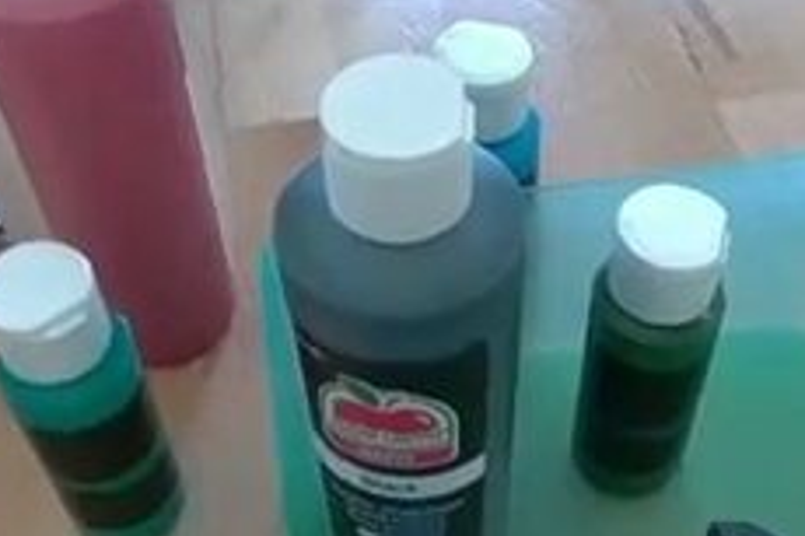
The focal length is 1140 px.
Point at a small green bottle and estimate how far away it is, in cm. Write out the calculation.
Position in the image: (652, 338)
Endpoints: (586, 326), (713, 355)
Span in pixels = √((713 − 586)² + (355 − 326)²) = 130 px
True span ≈ 3.2 cm
Depth = focal length × true span / span in pixels = 1140 × 3.2 / 130 = 28.1 cm
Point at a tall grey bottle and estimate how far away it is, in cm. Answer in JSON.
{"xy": [397, 327], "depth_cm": 20.6}
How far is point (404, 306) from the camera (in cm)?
20.4
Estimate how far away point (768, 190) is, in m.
0.333
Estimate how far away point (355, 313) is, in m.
0.206
